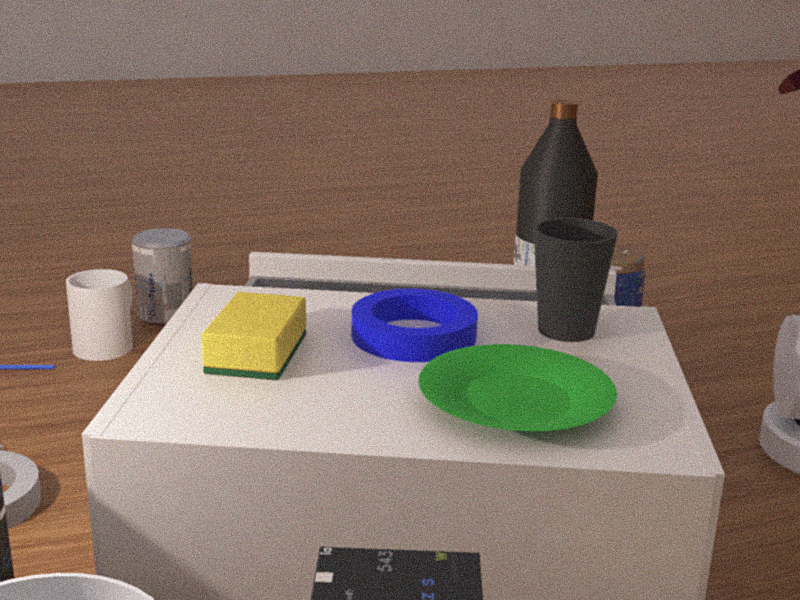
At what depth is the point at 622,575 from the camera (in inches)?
28.43

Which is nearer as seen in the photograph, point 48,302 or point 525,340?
point 525,340

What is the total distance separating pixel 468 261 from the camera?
1.580m

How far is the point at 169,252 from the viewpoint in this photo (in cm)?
127.8

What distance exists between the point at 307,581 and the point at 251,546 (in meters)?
0.049

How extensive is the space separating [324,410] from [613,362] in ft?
0.837

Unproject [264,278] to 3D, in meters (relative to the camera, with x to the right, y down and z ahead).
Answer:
(-0.151, -0.024, 1.142)

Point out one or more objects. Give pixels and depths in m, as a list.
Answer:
- can (161, 273): 1.284 m
- cup (571, 275): 0.866 m

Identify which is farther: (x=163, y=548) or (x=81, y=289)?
(x=81, y=289)

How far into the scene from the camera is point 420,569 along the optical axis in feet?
1.622

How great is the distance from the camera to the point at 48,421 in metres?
1.068

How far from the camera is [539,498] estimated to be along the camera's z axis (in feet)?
2.314

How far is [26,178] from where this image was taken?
197.5cm

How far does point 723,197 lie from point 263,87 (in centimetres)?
151.0

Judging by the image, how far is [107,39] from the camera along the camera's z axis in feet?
9.875

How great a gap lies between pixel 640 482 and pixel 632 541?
0.047 metres

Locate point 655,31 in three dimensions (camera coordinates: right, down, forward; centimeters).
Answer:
(90.4, -95.0, 361.8)

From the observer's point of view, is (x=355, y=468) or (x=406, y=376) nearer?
(x=355, y=468)
